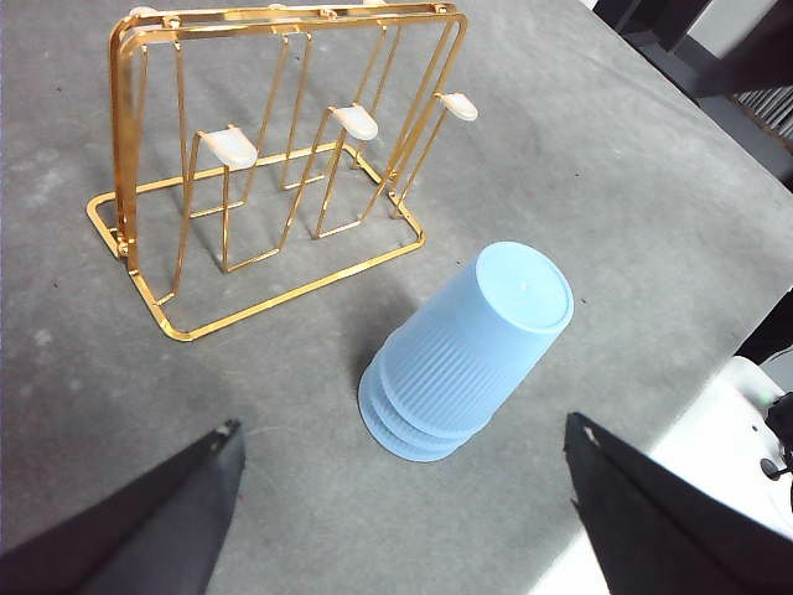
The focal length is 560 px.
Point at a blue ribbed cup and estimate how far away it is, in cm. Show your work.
Position in the image: (447, 368)
Endpoints: (421, 307), (508, 394)
Apparent size = √((508 − 421)² + (394 − 307)²) = 123 px
Real size ≈ 6.8 cm
Depth = focal length × real size / apparent size = 560 × 6.8 / 123 = 31.0 cm
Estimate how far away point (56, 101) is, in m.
0.432
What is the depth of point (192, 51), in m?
0.522
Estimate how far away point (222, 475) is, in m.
0.109
